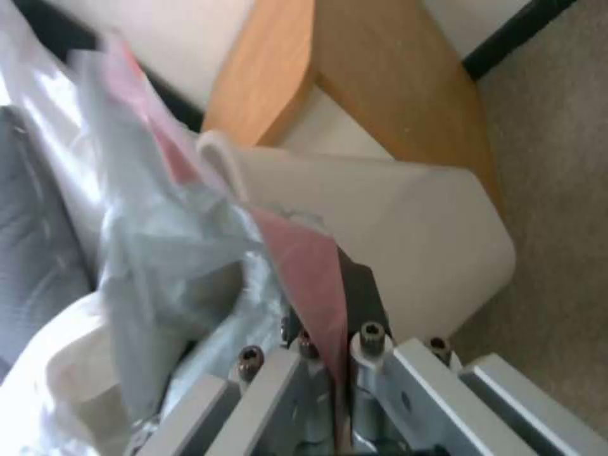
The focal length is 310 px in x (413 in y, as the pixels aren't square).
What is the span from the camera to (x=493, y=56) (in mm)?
613

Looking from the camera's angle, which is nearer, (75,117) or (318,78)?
(318,78)

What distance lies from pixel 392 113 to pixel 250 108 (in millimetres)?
178

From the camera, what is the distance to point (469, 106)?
1.919 feet

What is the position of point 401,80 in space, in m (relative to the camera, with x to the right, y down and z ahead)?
(0.133, -0.151, 0.414)

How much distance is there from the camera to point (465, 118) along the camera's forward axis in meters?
0.548

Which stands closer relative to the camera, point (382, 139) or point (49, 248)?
point (382, 139)

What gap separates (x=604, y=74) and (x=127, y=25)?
0.869m

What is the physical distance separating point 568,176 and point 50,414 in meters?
0.750

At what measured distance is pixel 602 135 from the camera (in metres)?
0.457

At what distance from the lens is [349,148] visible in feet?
1.183

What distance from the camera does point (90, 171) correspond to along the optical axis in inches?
25.03

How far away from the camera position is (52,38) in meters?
0.629

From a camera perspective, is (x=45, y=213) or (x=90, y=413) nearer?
(x=90, y=413)

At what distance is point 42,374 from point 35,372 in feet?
0.067

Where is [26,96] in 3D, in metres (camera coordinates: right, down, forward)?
(-0.542, -0.194, 0.594)

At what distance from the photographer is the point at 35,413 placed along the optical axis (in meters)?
0.347
